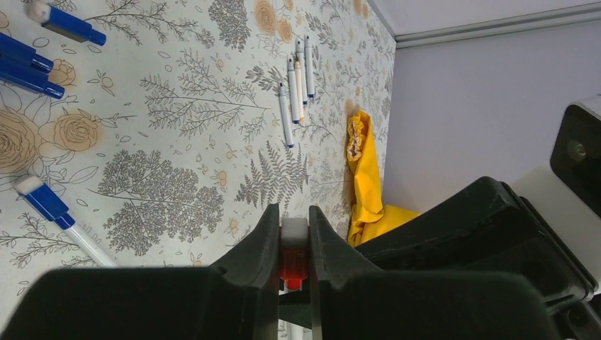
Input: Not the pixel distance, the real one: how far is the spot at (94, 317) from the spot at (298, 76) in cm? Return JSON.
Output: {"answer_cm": 42.1}
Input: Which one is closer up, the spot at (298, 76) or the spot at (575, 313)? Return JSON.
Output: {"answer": "spot at (575, 313)"}
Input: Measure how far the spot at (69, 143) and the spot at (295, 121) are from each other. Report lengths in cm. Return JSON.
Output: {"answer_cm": 27.1}
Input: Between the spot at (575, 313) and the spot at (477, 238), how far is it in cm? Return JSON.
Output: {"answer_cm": 4.3}
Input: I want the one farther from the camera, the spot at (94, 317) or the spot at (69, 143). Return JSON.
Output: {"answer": "spot at (69, 143)"}
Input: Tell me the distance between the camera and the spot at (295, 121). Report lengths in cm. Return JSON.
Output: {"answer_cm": 42.8}
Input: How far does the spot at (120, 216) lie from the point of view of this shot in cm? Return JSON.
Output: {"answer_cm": 24.3}
